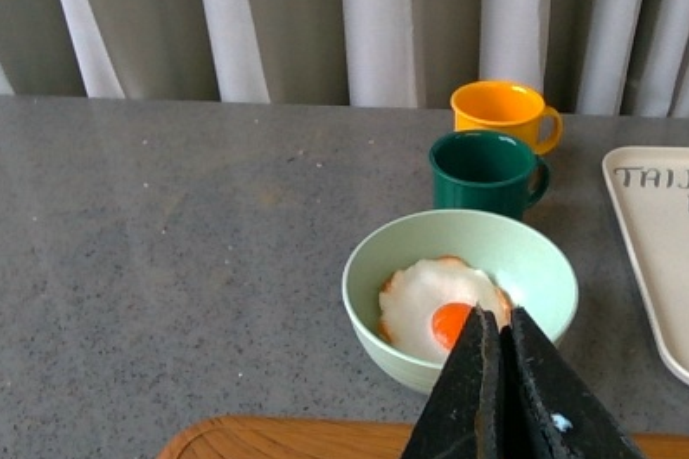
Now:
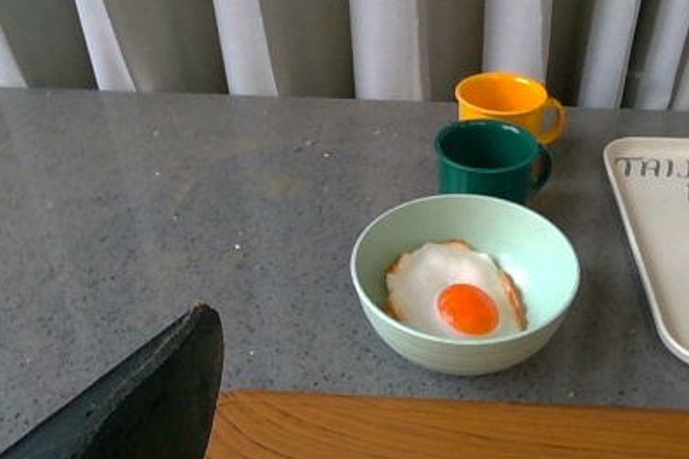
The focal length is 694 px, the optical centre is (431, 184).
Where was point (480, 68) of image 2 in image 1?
[476, 75]
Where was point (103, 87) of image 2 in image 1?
[91, 94]
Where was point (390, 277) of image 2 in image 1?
[383, 297]
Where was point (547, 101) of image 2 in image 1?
[545, 110]
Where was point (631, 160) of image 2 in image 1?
[630, 170]
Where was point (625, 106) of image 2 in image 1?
[624, 113]
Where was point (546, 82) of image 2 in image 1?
[543, 89]
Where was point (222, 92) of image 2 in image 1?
[213, 99]
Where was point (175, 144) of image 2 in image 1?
[165, 153]
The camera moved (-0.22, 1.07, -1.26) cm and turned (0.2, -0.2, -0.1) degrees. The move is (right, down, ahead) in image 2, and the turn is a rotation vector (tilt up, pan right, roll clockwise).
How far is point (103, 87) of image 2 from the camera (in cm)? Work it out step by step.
In image 1: (91, 94)
Lens distortion: small
Corrected for the turn = (91, 94) rotated by (-0.2, 0.2, 0.1) degrees = (94, 96)
Shift in x = 94 − 103 = -9 px, too small to triangulate
Depth by eye ≈ 70.5 cm
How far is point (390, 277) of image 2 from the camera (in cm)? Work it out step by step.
In image 1: (383, 297)
Lens distortion: small
Corrected for the turn = (383, 297) rotated by (-0.2, 0.2, 0.1) degrees = (385, 299)
Shift in y = 299 − 277 = 22 px
Pixels from centre = 299 − 184 = 115 px
Depth = (focal length × move down − pixels from centre × move ahead) ÷ shift = (694 × 1.07 − 115 × (-1.26)) ÷ 22 = (742.58 − (-144.9)) ÷ 22 = 887.48 ÷ 22 = 40.3 cm
